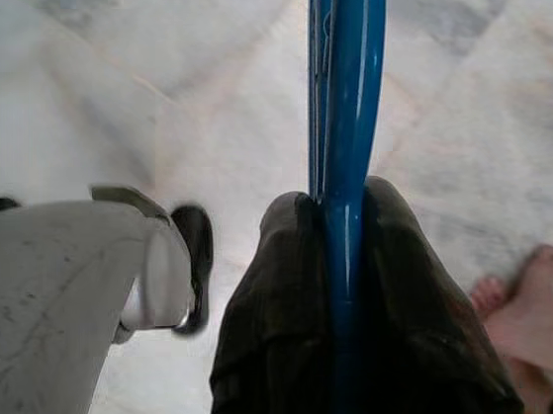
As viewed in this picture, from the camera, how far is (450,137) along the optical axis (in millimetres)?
625

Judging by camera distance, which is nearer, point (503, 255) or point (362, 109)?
point (362, 109)

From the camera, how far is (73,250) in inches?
6.79

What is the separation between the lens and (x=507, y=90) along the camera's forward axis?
62.8 cm

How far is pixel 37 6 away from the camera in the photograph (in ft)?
1.871

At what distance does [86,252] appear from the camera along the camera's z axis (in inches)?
7.05

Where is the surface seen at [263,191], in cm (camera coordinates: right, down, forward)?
(-1.9, -2.5, 62.1)

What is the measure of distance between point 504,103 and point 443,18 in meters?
0.164

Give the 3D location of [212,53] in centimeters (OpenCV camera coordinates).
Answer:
(-9.4, -22.8, 59.6)

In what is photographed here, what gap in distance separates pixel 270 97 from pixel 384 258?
0.571m

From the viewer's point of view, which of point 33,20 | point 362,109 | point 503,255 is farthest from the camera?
point 503,255

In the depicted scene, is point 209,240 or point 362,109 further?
point 209,240

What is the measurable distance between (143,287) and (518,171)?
0.614 meters

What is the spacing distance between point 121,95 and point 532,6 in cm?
65.1

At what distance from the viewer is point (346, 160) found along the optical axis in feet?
0.220

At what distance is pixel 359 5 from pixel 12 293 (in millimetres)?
138

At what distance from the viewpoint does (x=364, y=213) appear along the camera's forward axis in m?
0.074

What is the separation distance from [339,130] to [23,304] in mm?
125

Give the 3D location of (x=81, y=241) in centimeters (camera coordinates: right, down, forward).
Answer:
(-8.8, 1.6, 18.3)

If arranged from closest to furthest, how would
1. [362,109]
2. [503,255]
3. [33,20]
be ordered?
1. [362,109]
2. [33,20]
3. [503,255]

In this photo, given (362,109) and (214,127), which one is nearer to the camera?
(362,109)

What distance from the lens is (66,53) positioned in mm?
577

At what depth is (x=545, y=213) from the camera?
64.8 centimetres
